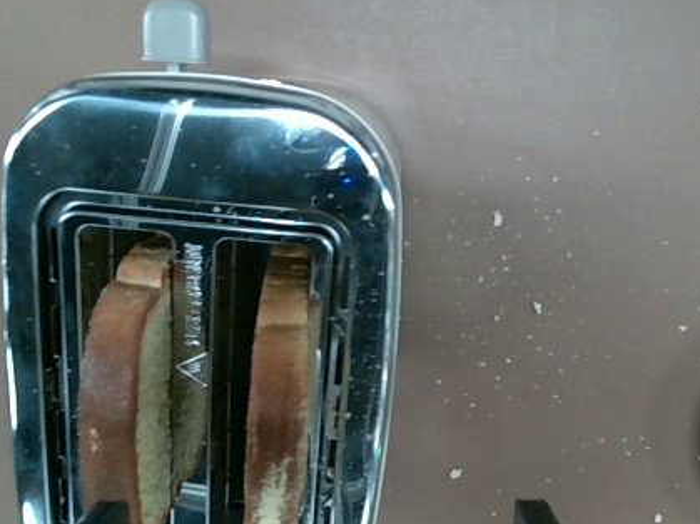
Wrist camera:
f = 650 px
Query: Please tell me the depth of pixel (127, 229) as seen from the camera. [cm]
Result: ~24.6 cm
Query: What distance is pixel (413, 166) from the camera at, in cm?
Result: ~40.9 cm
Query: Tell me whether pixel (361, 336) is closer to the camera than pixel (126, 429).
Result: No
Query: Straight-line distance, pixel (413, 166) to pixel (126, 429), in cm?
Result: ~25.8 cm
